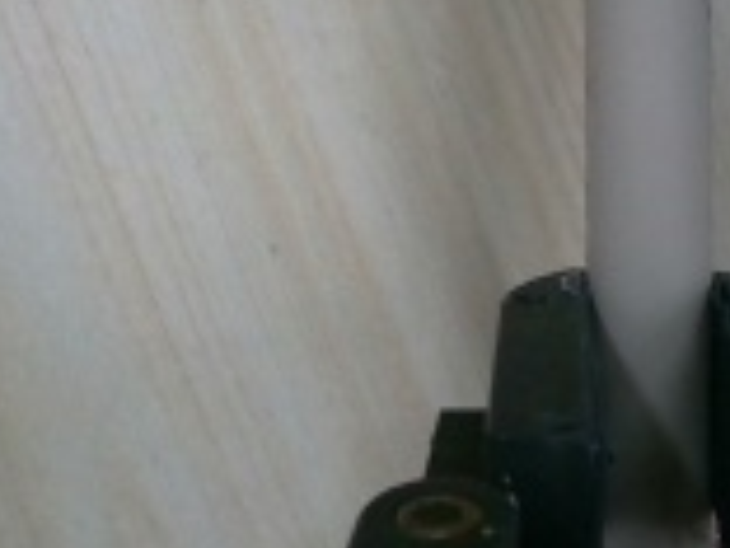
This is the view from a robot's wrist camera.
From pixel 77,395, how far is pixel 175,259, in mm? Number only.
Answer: 22
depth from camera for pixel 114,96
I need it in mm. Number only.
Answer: 145
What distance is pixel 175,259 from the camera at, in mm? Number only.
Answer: 144
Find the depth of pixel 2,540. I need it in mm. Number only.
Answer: 146
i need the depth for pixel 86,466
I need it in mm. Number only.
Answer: 145
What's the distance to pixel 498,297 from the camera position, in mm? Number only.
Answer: 141
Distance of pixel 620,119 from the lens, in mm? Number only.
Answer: 93
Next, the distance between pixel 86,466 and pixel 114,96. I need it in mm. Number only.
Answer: 50
